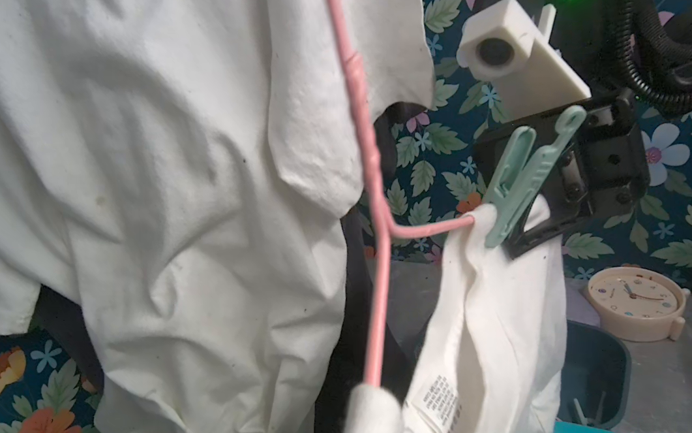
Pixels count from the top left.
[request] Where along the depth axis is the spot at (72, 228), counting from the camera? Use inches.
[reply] 13.7
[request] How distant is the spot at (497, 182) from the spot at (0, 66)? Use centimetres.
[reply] 30.8
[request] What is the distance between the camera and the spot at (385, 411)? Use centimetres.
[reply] 9.2
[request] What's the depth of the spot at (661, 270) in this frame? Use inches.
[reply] 28.9
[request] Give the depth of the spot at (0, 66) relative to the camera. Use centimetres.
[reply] 29.3
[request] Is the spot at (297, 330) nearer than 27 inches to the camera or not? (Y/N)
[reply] Y.
